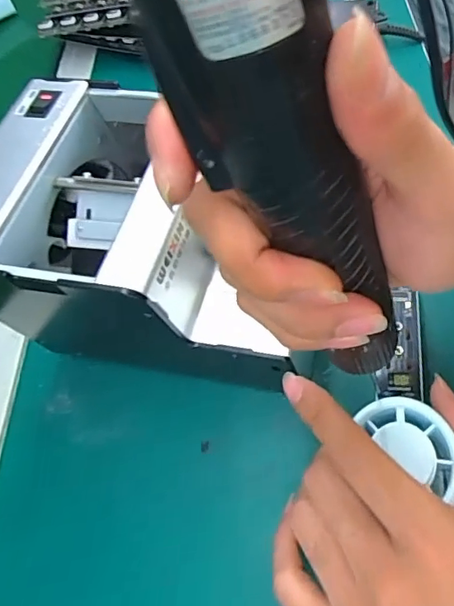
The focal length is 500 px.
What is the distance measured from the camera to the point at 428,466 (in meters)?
0.244

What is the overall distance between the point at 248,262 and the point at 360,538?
141mm

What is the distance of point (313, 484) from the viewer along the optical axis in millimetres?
251

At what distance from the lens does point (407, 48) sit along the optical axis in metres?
0.421

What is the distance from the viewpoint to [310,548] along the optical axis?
24.7 centimetres

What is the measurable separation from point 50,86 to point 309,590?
0.291 metres

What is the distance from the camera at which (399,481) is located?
221mm

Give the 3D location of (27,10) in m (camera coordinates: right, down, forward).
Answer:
(-0.361, -0.536, 0.877)

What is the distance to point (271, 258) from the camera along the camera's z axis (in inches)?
5.77

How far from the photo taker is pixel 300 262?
146 millimetres

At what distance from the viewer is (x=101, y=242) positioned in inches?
10.99

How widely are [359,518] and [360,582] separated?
0.022m

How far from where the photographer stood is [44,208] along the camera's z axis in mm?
291

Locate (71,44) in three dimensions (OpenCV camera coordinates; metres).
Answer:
(-0.171, -0.287, 0.533)

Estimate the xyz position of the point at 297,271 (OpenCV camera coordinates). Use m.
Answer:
(0.021, -0.011, 0.146)
